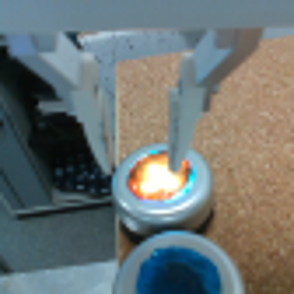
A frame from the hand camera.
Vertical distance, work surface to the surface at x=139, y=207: 3.8 centimeters
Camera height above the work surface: 22.2 centimeters
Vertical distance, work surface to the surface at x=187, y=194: 3.8 centimeters
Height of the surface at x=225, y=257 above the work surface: 3.5 centimeters
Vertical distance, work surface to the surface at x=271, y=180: 0.0 centimeters
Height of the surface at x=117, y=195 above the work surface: 3.7 centimeters
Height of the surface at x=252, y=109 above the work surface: 0.0 centimeters
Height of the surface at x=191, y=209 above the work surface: 3.5 centimeters
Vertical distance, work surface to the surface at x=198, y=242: 3.6 centimeters
